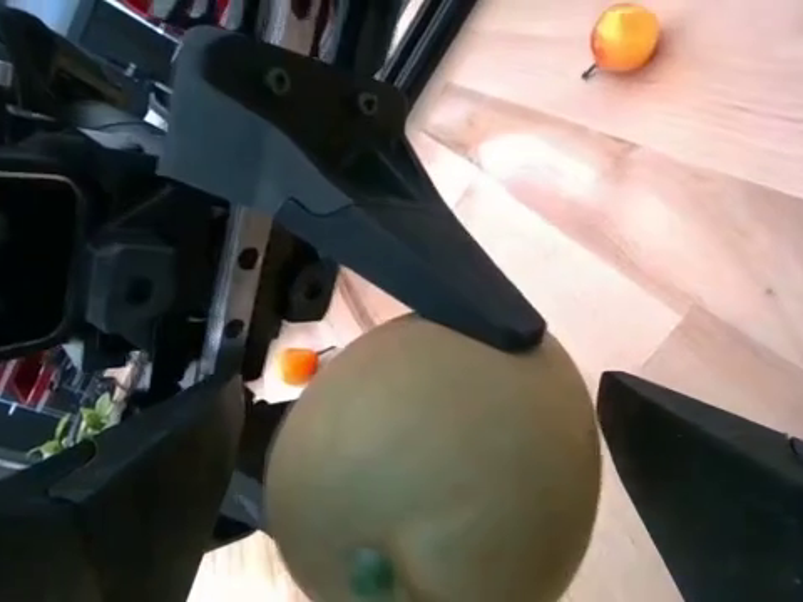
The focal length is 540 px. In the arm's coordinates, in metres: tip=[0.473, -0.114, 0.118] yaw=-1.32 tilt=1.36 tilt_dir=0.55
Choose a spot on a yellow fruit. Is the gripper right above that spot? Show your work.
Yellow fruit: pixel (432, 492)
Spot straight below the gripper: (747, 554)
Error right in the picture ≈ 0.016 m (measured in the arm's xy plane; from this camera angle, the point appears left of the landing spot)
Error up in the picture ≈ -0.033 m (measured in the arm's xy plane; from this camera angle, the point appears above the landing spot)
Picture right, in the arm's axes = (cos(yaw), sin(yaw)) = (cos(-1.32), sin(-1.32)) = (0.248, -0.969)
Picture up, in the arm's axes = (-sin(yaw), cos(yaw)) = (0.969, 0.248)
Move = error right · picture right + error up · picture up = 0.016 · (0.248, -0.969) + (-0.033) · (0.969, 0.248) = (-0.028, -0.024) m
New position = tip + move = (0.473, -0.114) + (-0.028, -0.024) = (0.445, -0.138) m
Length of the move = √((-0.028)² + (-0.024)²) = 0.037 m
Lined up (within 0.02 m)? 0.037 ≥ 0.02, so no
